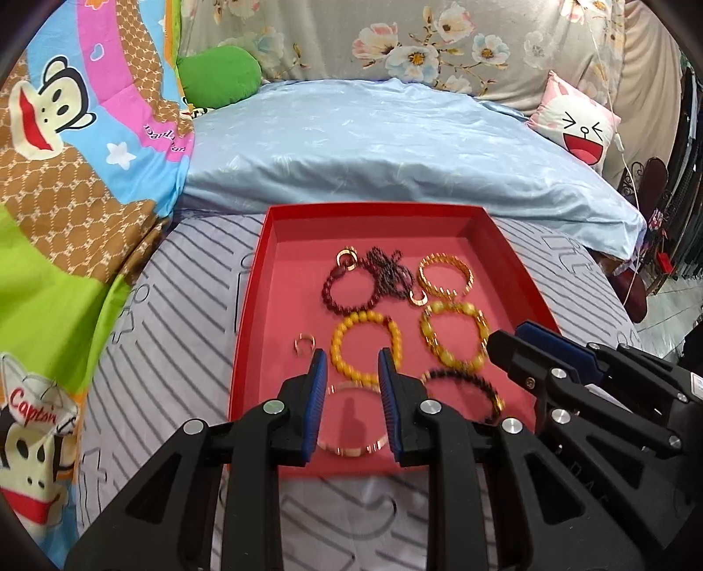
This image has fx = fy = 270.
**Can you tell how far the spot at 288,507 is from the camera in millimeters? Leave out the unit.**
132

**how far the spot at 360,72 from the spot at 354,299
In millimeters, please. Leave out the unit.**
1058

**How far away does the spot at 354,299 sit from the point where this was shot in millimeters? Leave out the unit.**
247

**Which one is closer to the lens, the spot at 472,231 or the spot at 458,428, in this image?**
spot at 458,428

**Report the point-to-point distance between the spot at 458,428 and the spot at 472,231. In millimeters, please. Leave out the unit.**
282

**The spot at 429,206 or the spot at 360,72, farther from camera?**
spot at 360,72

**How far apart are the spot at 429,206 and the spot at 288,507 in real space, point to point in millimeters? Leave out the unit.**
302

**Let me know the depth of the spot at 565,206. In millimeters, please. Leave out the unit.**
415

